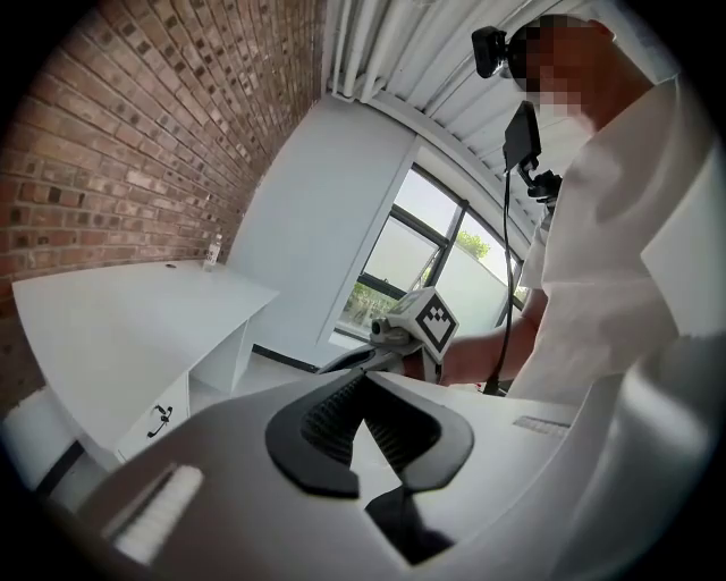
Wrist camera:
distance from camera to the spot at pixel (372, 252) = 1.9 metres
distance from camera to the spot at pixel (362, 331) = 2.0 metres
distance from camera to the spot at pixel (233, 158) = 0.8 metres
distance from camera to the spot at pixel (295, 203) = 1.3 metres
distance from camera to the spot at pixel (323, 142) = 1.3 metres
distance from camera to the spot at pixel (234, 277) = 1.0 metres
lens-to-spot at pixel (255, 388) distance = 1.1 metres
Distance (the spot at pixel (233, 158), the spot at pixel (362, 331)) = 2.0 metres
